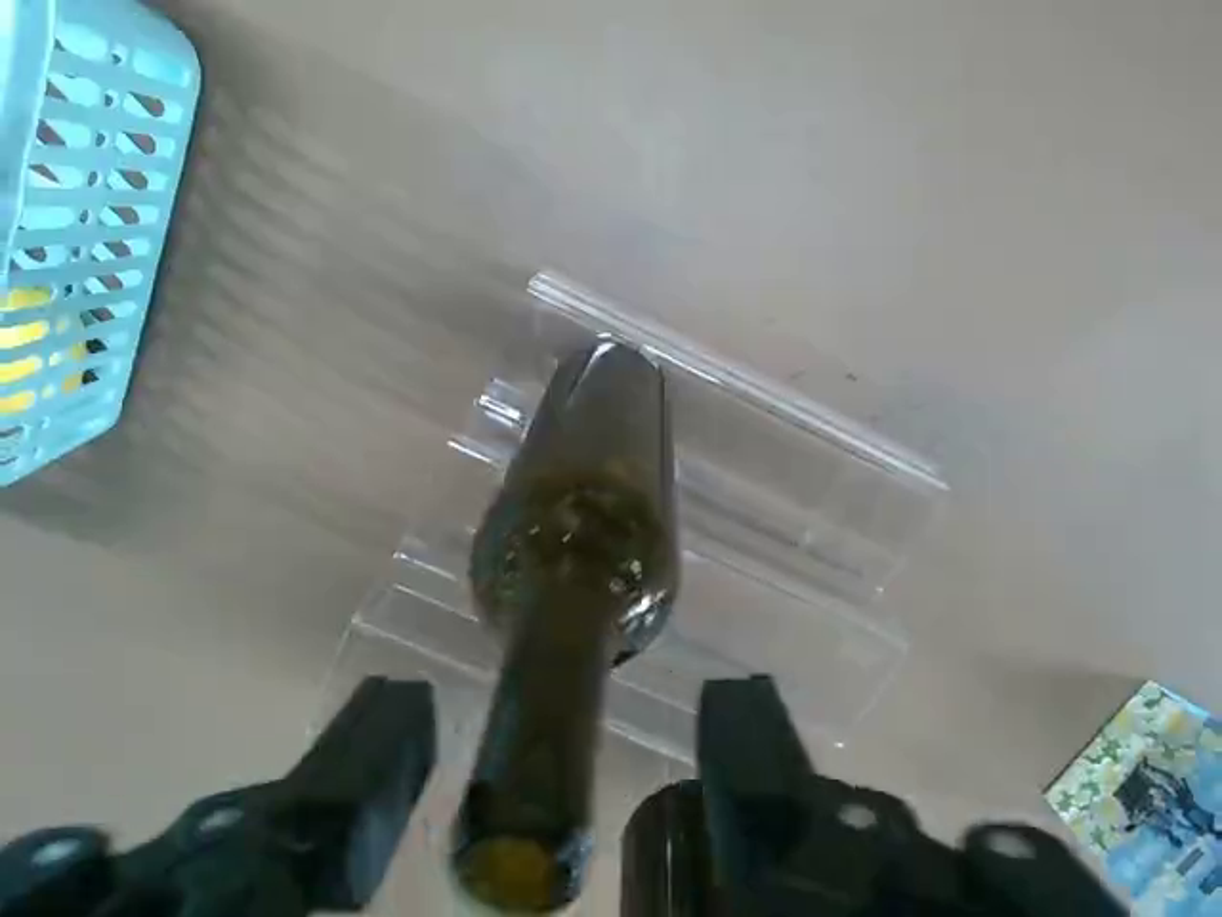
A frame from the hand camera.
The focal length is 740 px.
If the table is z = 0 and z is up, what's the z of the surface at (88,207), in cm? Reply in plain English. Measured up from the table, the surface at (88,207) is at 8.6 cm.
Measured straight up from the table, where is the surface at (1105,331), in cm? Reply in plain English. The surface at (1105,331) is 0.0 cm above the table.
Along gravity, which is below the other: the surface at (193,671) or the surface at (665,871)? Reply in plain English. The one that's lower is the surface at (193,671).
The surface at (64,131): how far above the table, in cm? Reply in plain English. Relative to the table, the height of the surface at (64,131) is 11.4 cm.
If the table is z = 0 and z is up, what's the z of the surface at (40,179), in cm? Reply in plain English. Relative to the table, the height of the surface at (40,179) is 12.5 cm.
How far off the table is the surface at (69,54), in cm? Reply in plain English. The surface at (69,54) is 12.1 cm above the table.
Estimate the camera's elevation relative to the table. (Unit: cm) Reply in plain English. The lens's height over the table is 45.7 cm.
